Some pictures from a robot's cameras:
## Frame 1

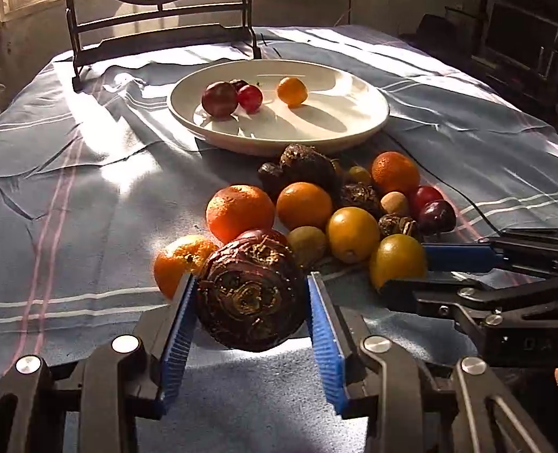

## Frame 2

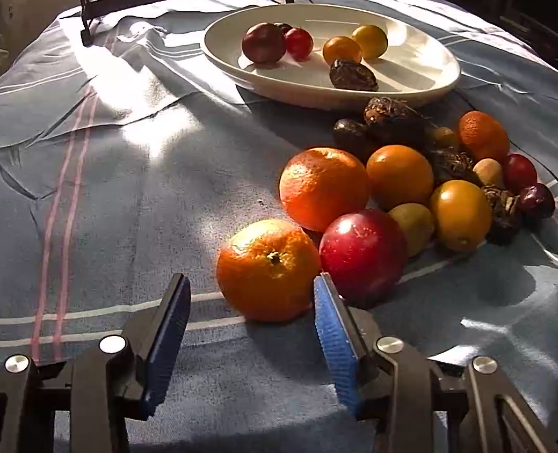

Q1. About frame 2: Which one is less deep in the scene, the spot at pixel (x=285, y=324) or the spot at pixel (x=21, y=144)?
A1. spot at pixel (x=285, y=324)

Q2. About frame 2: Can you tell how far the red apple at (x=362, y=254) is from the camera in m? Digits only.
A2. 0.13

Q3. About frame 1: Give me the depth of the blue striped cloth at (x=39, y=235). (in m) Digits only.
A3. 0.22

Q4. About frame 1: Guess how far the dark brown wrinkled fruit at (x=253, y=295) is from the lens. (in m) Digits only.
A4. 0.11

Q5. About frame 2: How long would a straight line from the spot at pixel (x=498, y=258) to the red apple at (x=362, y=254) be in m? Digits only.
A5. 0.10

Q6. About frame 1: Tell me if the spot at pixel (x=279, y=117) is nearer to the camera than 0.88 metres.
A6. yes

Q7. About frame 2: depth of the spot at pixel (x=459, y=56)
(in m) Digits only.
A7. 0.36

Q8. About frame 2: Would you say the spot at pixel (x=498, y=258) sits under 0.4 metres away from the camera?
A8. yes

